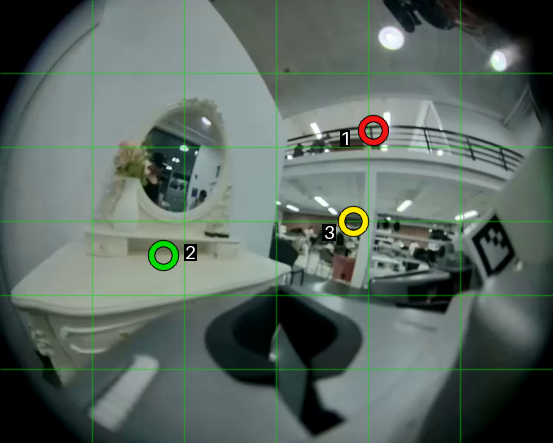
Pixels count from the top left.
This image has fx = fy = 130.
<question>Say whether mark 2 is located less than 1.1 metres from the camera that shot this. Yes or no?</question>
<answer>yes</answer>
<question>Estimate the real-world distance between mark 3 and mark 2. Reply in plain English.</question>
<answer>About 5.74 metres.</answer>
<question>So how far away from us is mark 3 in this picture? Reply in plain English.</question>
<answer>Looks like 4.91 metres.</answer>
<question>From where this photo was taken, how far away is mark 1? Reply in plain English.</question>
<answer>2.39 metres from the camera.</answer>
